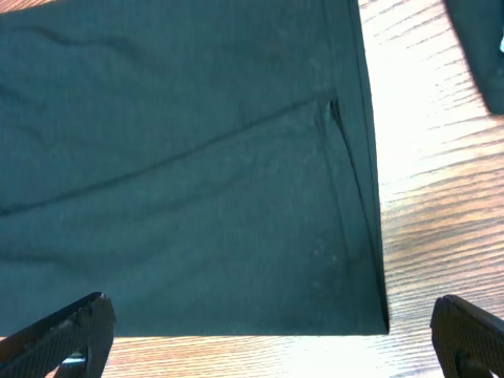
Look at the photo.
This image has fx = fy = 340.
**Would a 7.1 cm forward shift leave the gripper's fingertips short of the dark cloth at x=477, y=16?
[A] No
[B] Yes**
B

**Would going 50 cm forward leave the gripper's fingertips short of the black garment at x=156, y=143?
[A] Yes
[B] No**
B

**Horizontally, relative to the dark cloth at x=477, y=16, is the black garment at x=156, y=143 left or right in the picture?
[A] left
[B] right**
A

